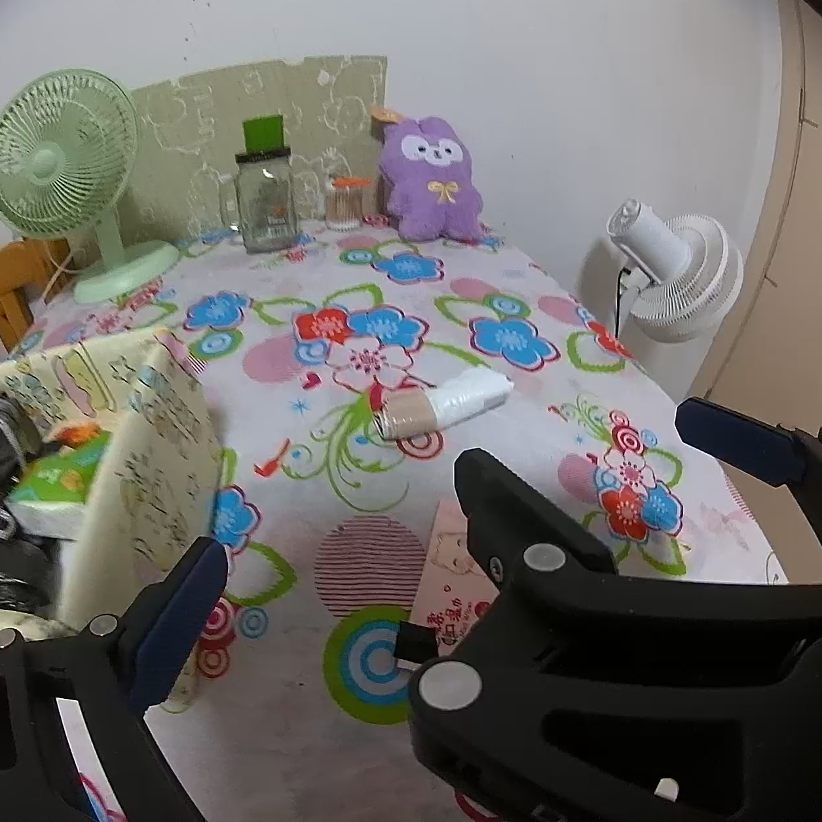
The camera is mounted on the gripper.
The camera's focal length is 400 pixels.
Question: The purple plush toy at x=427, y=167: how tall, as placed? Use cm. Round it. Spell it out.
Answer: fifteen centimetres

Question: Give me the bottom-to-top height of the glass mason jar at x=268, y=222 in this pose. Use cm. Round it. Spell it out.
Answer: thirteen centimetres

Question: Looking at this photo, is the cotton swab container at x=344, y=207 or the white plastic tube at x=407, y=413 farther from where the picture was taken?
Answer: the cotton swab container

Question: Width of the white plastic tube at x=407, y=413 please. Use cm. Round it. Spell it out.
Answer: three centimetres

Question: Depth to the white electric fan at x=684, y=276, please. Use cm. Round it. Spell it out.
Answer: fifty-four centimetres

